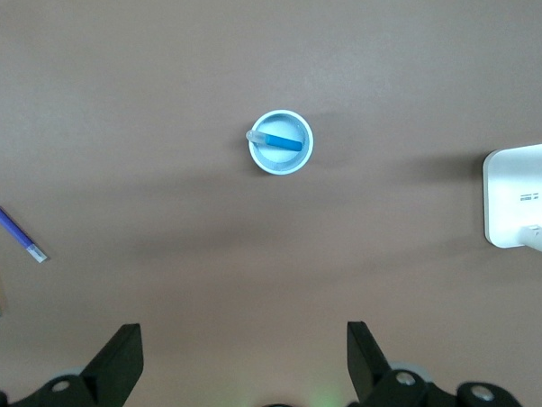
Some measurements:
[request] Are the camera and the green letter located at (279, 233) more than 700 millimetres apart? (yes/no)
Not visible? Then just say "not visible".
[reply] not visible
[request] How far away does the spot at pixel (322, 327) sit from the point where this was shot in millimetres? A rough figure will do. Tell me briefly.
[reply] Close to 657 millimetres.
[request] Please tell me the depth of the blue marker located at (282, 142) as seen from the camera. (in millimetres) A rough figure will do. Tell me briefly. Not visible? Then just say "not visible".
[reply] Roughly 524 millimetres.
